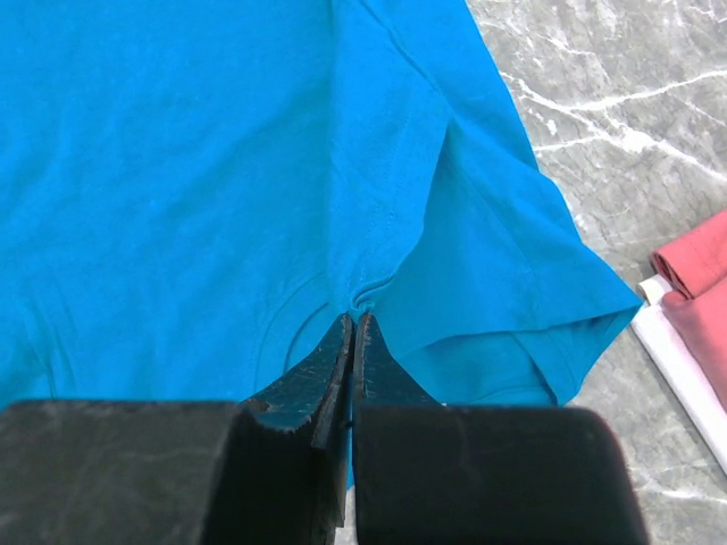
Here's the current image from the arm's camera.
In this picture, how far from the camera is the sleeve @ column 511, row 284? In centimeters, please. 24.9 cm.
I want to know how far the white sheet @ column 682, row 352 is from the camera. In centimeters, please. 25.4 cm.
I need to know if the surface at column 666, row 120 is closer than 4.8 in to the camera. No.
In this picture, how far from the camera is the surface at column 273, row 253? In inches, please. 10.0 in.
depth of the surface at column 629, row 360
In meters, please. 0.273 m.
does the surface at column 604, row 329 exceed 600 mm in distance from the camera No.
